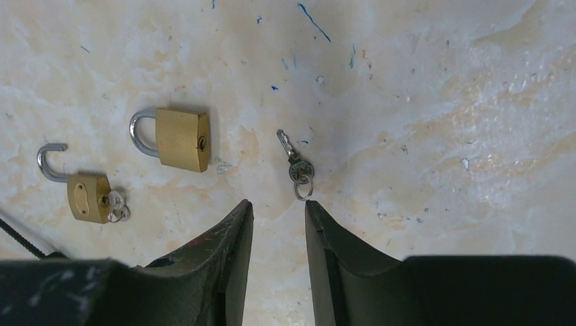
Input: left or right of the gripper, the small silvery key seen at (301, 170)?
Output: Right
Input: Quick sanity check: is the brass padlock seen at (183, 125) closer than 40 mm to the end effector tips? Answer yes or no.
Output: No
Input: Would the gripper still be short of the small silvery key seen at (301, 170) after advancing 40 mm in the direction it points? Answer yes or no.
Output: No
